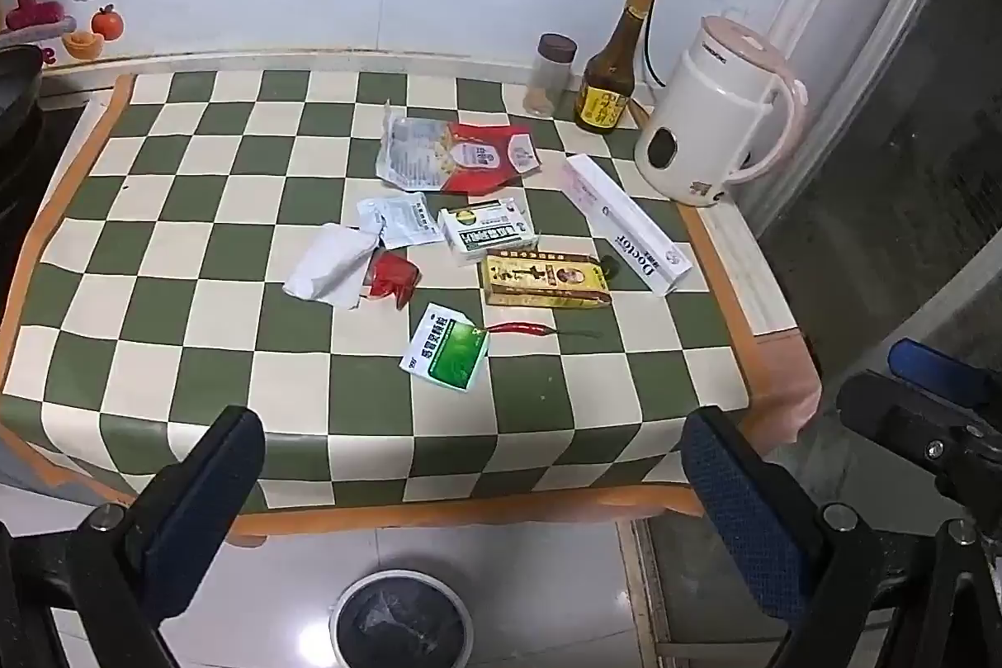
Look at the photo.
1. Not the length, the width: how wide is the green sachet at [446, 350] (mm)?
70
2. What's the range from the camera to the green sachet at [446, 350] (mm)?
480
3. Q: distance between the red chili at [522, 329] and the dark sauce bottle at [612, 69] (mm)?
413
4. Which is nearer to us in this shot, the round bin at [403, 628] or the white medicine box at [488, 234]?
white medicine box
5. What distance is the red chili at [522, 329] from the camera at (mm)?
512
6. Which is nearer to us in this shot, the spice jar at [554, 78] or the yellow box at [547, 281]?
yellow box
